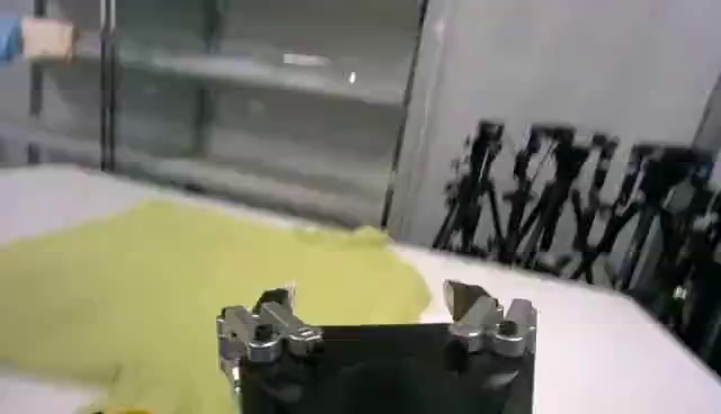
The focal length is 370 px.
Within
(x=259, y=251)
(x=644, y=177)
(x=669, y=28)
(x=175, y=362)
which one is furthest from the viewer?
(x=669, y=28)

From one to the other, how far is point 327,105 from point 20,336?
4.531 feet

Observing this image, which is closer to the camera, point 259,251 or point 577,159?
point 259,251

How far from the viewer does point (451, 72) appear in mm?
1537

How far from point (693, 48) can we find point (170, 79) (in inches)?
76.11

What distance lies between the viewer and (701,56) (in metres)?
1.364

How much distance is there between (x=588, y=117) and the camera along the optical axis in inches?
58.39

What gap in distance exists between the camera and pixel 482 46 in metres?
1.499

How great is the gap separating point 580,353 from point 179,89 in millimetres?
1548

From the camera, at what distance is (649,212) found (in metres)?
1.099

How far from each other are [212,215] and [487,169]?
84.0 centimetres

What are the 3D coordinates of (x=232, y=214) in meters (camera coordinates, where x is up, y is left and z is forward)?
(0.000, 0.180, 0.508)

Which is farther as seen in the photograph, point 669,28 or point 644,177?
point 669,28

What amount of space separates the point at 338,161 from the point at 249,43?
61.3cm

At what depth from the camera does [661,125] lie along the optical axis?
145.4 cm

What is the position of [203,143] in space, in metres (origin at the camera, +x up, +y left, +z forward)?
(0.297, 0.677, 1.557)

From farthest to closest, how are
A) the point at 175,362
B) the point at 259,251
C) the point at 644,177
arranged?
1. the point at 644,177
2. the point at 259,251
3. the point at 175,362

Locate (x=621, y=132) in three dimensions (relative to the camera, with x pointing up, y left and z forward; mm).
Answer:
(330, -1030, 1484)

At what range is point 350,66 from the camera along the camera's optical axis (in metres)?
1.456

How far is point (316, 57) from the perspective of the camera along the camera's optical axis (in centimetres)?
147.4

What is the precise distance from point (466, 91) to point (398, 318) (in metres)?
1.401

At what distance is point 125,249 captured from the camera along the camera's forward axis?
1.266 feet
